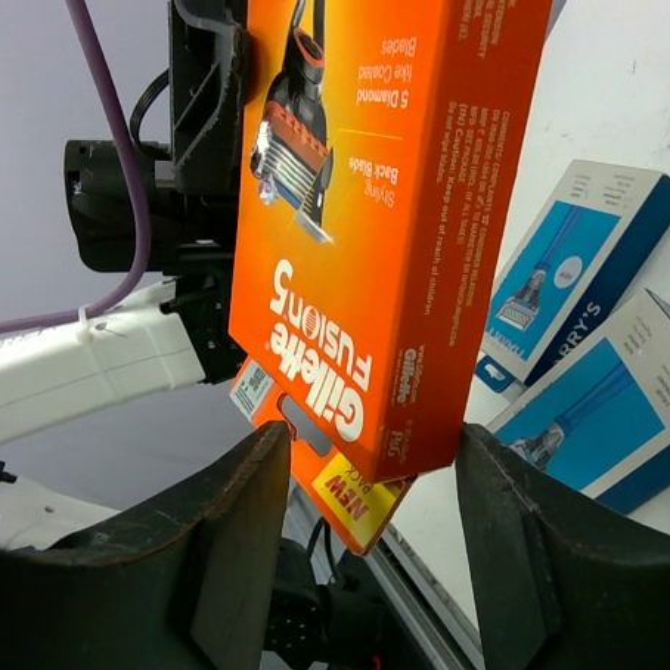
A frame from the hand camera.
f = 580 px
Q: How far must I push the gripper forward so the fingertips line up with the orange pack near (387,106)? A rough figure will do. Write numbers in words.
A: Three centimetres.
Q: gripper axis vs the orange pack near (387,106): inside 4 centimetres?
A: Nope.
